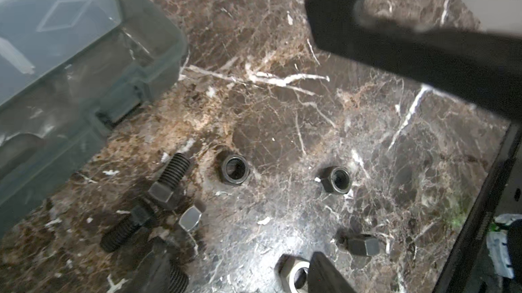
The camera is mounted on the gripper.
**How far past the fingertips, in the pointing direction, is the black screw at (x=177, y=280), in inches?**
~0.9 inches

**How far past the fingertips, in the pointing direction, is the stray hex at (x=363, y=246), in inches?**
~2.1 inches

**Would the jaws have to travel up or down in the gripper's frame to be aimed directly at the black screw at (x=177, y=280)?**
down

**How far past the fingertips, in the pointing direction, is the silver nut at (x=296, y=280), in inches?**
~1.6 inches

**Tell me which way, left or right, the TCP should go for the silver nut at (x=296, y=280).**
right

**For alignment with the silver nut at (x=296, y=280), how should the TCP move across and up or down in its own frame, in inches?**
right by 1.7 inches; down by 2.9 inches

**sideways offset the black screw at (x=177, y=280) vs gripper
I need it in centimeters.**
left by 3.6 centimeters

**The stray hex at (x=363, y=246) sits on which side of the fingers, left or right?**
right

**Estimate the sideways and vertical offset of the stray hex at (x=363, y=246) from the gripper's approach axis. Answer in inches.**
right by 3.7 inches; down by 2.1 inches

